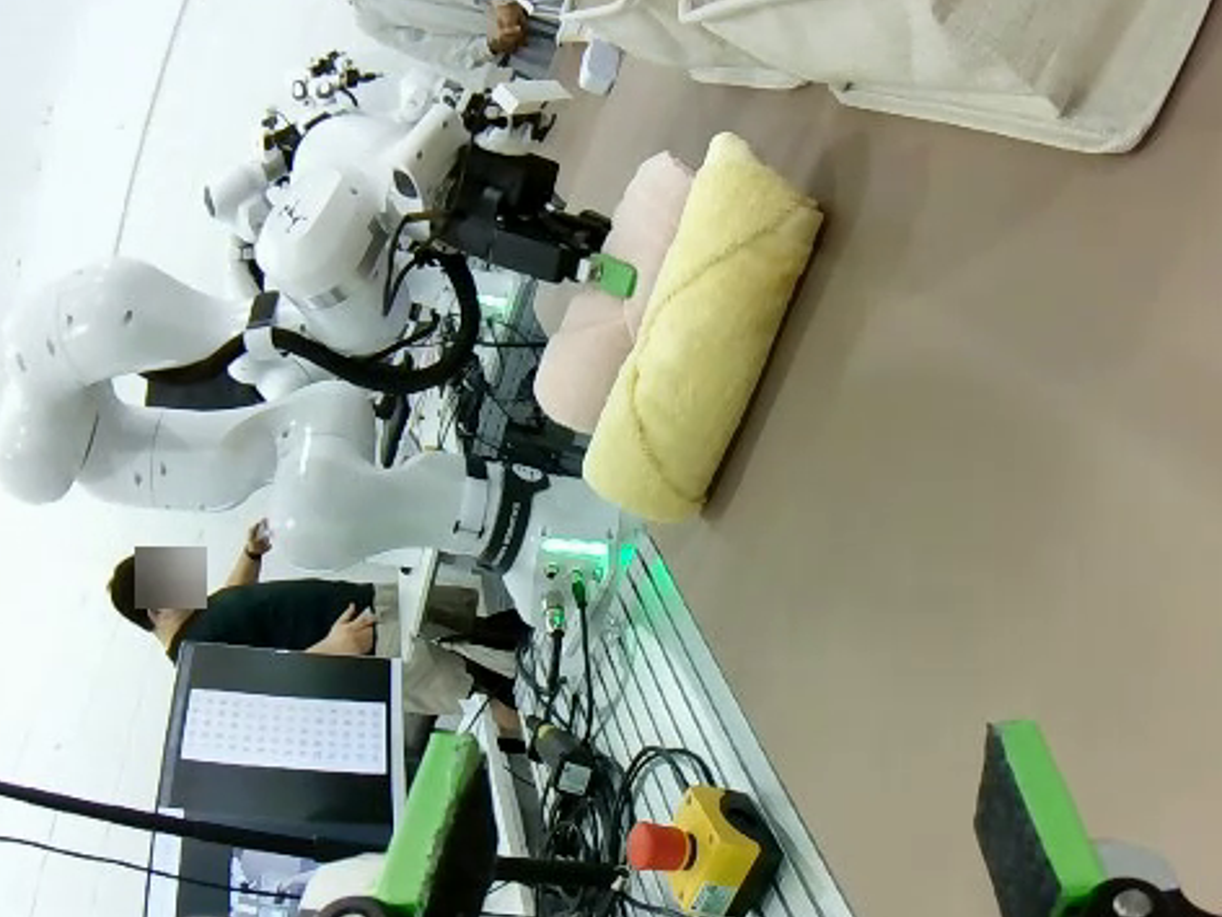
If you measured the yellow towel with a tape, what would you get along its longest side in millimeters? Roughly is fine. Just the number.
218
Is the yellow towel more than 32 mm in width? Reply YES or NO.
YES
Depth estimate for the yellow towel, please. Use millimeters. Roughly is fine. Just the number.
501
